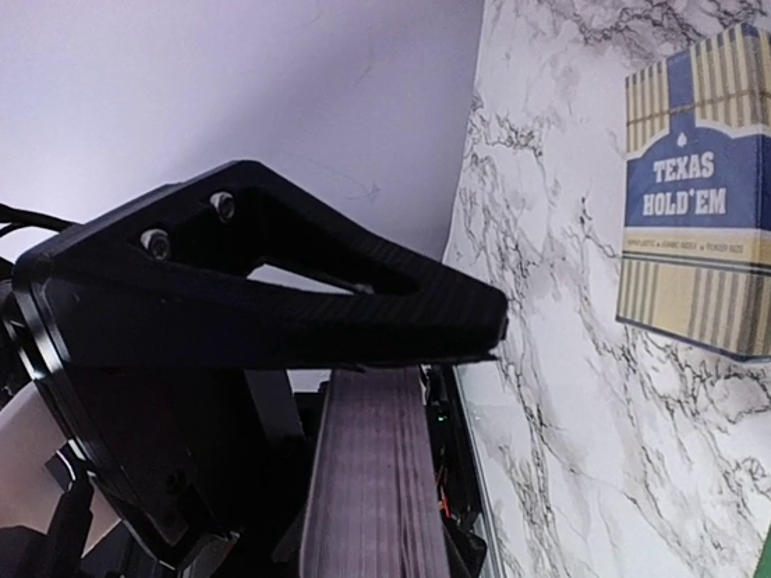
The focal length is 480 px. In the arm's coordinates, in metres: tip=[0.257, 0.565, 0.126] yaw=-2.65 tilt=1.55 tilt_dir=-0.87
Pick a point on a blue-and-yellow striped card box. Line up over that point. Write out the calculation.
Blue-and-yellow striped card box: at (708, 259)
Going straight down, the gripper lands at: (745, 501)
Offset right in the picture ≈ 0.049 m, ignoring height (the point only appears left of the landing spot because of the viewpoint)
Offset up in the picture ≈ 0.049 m
Picture right, in the arm's axes = (cos(yaw), sin(yaw)) = (cos(-2.65), sin(-2.65)) = (-0.882, -0.472)
Picture up, in the arm's axes = (-sin(yaw), cos(yaw)) = (0.472, -0.882)
Move = offset right × picture right + offset up × picture up = 0.049 × (-0.882, -0.472) + 0.049 × (0.472, -0.882) = (-0.020, -0.066) m
Goal = tip + move = (0.257, 0.565) + (-0.020, -0.066) = (0.237, 0.499) m
Distance to move = √((-0.020)² + (-0.066)²) = 0.069 m
Lined up before moving (within 0.02 m)? 0.069 ≥ 0.02, so no
